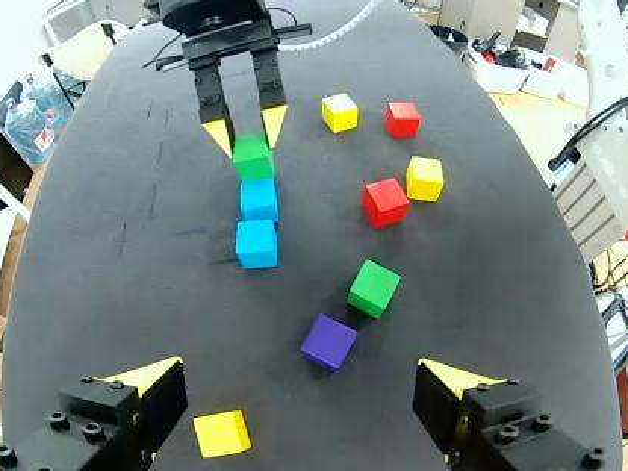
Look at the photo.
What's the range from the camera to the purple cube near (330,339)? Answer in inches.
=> 8
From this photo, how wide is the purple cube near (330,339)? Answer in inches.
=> 1
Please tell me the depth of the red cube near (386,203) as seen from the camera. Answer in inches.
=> 10
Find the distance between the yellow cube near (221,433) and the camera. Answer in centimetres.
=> 19
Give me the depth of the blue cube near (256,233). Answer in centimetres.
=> 26
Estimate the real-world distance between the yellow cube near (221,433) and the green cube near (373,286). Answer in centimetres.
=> 15
